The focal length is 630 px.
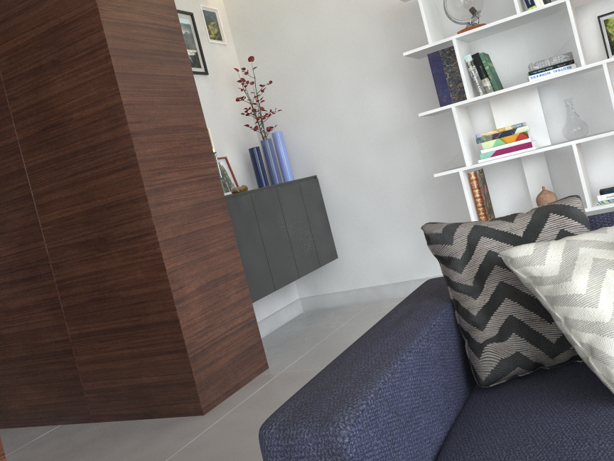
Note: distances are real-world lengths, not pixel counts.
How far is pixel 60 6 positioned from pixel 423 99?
6.93 ft

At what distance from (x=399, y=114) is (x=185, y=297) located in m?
1.87

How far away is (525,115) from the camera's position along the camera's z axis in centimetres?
354

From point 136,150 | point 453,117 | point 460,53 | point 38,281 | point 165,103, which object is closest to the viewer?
point 136,150

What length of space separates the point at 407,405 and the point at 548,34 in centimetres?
292

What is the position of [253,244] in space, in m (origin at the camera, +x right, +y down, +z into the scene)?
(-0.29, 0.07, 3.44)

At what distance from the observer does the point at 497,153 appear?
11.2 ft

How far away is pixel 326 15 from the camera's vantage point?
4.02 metres

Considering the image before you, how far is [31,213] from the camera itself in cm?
310

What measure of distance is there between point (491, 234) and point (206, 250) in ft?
5.84

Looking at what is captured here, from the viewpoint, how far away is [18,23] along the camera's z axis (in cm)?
292

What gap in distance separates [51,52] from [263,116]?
1666mm

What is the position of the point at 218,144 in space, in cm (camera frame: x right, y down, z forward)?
(-57, -55, 401)

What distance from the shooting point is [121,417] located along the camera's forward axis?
10.0 feet

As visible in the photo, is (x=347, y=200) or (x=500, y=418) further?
(x=347, y=200)

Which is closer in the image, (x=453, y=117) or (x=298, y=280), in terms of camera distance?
(x=453, y=117)

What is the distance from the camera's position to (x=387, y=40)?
3866 millimetres

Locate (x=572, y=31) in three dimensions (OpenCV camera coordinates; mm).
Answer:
(1469, -1098, 3376)

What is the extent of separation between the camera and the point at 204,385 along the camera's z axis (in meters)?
2.85

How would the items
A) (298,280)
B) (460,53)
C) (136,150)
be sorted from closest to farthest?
(136,150) < (460,53) < (298,280)

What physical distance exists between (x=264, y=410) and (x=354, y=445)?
69.0 inches

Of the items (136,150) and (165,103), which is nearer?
(136,150)

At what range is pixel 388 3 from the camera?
3.82 m
